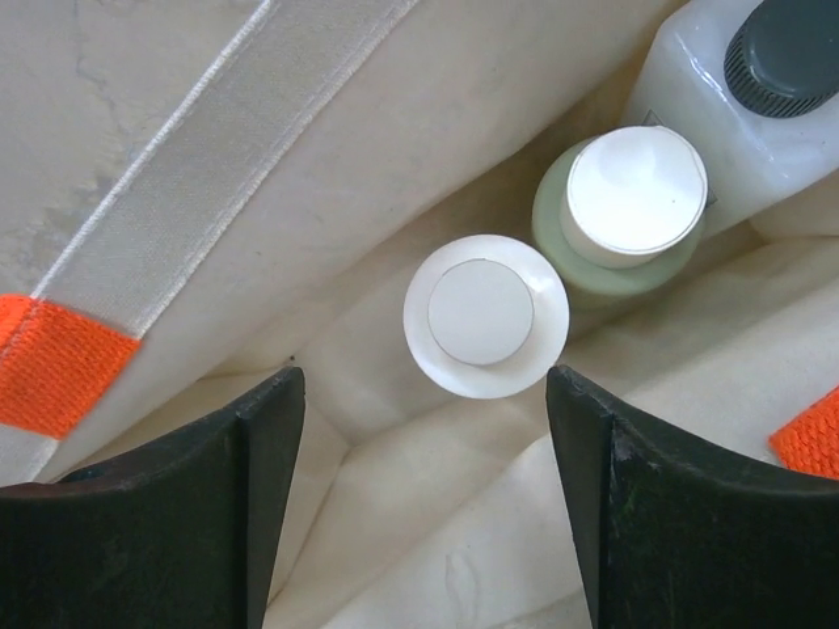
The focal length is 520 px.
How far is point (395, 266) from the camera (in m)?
0.352
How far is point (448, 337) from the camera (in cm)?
19.1
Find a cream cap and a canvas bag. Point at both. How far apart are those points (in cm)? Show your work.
Cream cap: pixel (485, 315), depth ≈ 18.9 cm
Canvas bag: pixel (433, 118), depth ≈ 17.4 cm
Gap in the image plane ≈ 6.9 cm
Depth gap = 18.9 - 17.4 = 1.5 cm
Total distance = √(gap in the image plane² + depth gap²) = √(6.9² + 1.5²) = 7.1 cm
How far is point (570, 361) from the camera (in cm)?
32.9
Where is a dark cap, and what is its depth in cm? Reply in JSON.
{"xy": [795, 53], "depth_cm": 15.3}
